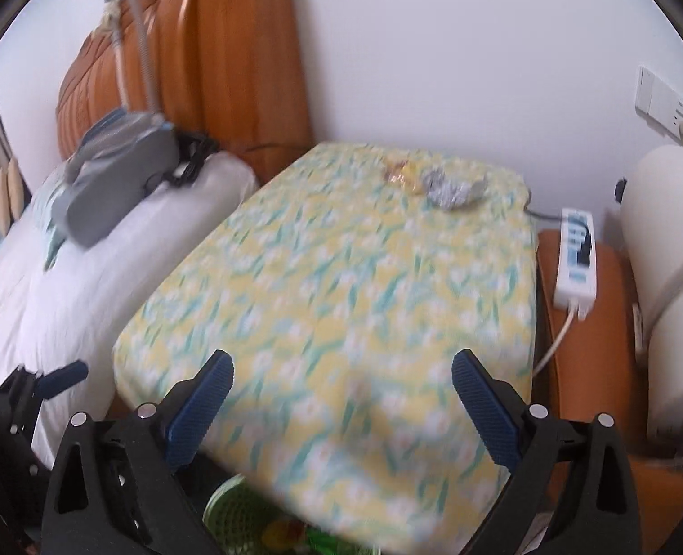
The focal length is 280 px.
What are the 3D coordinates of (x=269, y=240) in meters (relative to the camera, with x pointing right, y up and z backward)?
(-0.085, 0.044, -0.318)

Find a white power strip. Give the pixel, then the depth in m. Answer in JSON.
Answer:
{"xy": [576, 259], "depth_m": 0.262}

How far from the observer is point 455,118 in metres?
0.396

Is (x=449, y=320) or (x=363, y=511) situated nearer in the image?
(x=363, y=511)

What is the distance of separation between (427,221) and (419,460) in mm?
255

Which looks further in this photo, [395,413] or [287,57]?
[287,57]

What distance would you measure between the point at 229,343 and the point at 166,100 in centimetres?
48.7

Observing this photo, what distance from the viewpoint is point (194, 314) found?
0.254 metres

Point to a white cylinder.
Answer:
[666, 259]

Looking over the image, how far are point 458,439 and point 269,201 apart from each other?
0.359 meters

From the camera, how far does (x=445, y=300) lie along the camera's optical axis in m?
0.239

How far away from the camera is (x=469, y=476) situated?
0.138m

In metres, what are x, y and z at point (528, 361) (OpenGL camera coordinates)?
(0.158, -0.071, -0.189)

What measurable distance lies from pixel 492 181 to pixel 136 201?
22.35 inches

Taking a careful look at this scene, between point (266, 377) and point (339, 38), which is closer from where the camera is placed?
point (266, 377)

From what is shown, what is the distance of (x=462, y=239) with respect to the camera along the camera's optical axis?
288 millimetres

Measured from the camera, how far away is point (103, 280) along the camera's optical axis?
0.248m

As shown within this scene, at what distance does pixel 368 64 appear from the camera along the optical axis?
15.14 inches

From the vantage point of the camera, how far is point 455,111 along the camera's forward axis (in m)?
0.387
